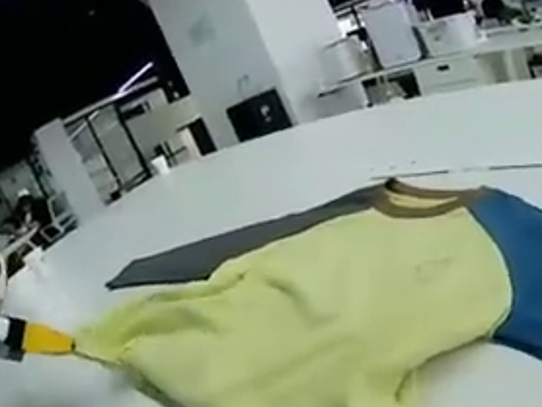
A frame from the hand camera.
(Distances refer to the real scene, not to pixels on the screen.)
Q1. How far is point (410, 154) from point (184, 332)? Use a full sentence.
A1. Going straight from point (410, 154) to point (184, 332) covers 43.8 cm.

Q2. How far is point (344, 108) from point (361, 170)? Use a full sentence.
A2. Going straight from point (344, 108) to point (361, 170) covers 238.3 cm.

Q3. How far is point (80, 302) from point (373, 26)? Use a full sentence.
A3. Going straight from point (80, 302) to point (373, 26) covers 229.5 cm.

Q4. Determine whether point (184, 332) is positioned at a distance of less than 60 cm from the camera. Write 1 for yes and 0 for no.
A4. 1

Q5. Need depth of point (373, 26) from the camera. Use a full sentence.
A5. In camera coordinates, point (373, 26) has a depth of 231.0 cm.

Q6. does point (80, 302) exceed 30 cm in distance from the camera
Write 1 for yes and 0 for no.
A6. 1

